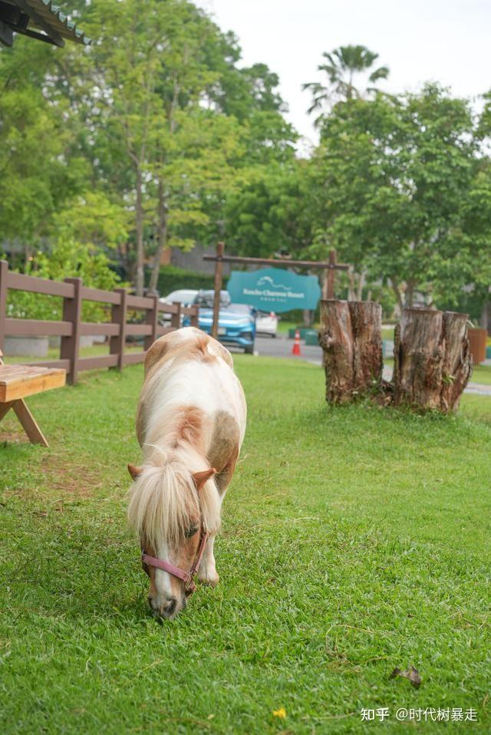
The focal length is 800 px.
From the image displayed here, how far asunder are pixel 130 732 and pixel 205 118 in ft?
81.9

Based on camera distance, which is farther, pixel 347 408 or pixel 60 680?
pixel 347 408

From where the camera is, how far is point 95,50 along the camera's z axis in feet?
74.9

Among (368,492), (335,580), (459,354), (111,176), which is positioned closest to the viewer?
(335,580)

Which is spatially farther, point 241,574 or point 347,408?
point 347,408

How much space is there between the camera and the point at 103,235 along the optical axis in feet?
97.5

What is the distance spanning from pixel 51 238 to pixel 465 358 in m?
25.8

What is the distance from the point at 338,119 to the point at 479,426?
1919cm

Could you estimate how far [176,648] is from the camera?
3.04 meters

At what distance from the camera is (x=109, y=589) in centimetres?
366

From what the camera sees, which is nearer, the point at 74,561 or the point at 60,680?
the point at 60,680

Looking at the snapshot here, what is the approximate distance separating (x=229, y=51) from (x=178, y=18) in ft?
70.0

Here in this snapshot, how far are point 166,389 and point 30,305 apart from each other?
41.1 feet

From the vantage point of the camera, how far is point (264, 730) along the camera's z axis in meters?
2.50

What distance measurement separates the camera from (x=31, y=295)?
1608 cm

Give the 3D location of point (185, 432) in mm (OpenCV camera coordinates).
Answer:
(-264, 284, 3496)

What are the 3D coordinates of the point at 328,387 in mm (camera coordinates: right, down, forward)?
(902, 220, 8633)

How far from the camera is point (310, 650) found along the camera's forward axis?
3086mm

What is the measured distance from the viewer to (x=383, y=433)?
7.81m

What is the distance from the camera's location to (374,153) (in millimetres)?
22719

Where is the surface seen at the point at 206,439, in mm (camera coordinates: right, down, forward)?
(-180, 333, 3695)

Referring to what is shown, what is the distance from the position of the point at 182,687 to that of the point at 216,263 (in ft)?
48.3

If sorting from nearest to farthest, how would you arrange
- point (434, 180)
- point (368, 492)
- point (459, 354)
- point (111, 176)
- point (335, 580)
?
point (335, 580), point (368, 492), point (459, 354), point (434, 180), point (111, 176)
